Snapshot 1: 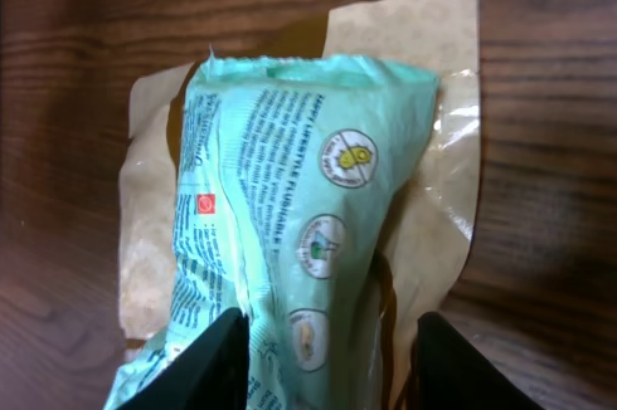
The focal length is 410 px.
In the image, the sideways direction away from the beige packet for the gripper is left.
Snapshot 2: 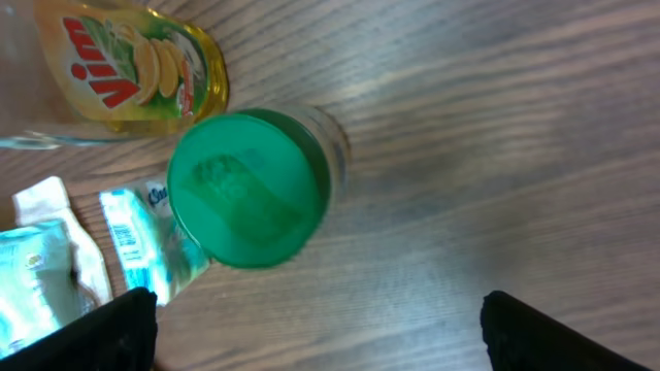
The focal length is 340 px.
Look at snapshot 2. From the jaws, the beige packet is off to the left as seen in the photo.
